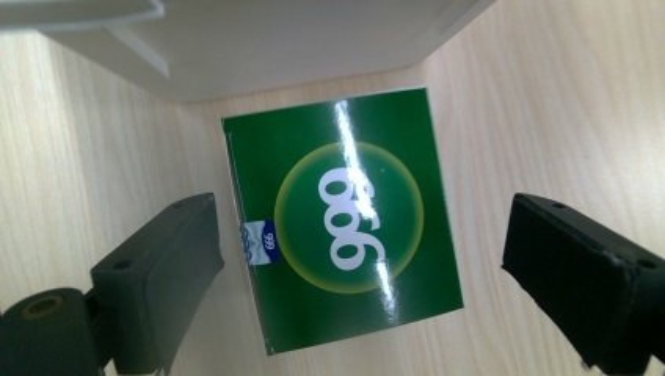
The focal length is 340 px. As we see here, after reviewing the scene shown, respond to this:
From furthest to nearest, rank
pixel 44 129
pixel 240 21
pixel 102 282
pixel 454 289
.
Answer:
pixel 44 129 > pixel 454 289 > pixel 240 21 > pixel 102 282

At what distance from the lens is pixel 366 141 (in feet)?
0.410

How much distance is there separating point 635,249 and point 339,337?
0.300ft

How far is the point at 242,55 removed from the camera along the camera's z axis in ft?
0.411

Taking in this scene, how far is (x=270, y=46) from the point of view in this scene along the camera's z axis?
122mm

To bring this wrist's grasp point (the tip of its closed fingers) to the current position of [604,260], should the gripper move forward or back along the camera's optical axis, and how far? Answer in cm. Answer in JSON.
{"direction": "back", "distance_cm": 4.7}

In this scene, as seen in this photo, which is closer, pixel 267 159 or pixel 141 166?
pixel 267 159

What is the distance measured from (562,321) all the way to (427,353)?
0.148 m

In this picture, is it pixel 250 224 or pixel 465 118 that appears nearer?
pixel 250 224

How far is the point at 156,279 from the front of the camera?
0.214 feet

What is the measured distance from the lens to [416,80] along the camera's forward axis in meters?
0.205

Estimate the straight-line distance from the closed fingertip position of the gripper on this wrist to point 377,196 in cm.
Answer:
1.6

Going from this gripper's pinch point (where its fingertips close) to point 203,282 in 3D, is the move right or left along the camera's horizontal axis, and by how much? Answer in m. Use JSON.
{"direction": "left", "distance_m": 0.042}

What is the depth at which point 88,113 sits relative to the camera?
0.602 feet

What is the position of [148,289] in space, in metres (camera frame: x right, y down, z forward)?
(-0.034, 0.019, 0.063)

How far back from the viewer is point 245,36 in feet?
0.355

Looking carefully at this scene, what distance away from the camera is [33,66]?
182 millimetres

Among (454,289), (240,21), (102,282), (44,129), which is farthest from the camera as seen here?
(44,129)

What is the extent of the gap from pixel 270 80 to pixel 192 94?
39 mm

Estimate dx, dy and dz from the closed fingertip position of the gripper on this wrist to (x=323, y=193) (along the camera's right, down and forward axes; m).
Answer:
(-0.012, -0.004, 0.011)

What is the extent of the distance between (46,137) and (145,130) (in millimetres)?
51

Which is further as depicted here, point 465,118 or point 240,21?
point 465,118

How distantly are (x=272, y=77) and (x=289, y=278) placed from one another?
0.097 meters

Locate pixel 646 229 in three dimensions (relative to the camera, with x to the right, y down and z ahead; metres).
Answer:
(0.207, 0.028, 0.222)

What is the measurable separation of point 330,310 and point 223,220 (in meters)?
0.096

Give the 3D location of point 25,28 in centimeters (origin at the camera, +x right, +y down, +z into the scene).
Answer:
(-6.6, -3.5, 7.4)

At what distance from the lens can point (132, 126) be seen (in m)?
0.186
